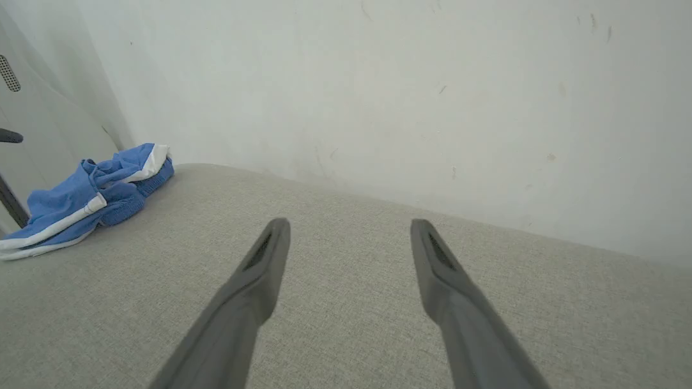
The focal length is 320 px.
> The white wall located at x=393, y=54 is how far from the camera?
0.441 metres.
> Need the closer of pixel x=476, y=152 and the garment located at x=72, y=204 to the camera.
The garment located at x=72, y=204.
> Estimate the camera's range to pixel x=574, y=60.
0.337 metres.
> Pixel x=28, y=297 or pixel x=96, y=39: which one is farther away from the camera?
Pixel x=96, y=39.
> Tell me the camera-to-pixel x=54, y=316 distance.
0.268 metres.
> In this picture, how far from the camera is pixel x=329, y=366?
0.208 metres.
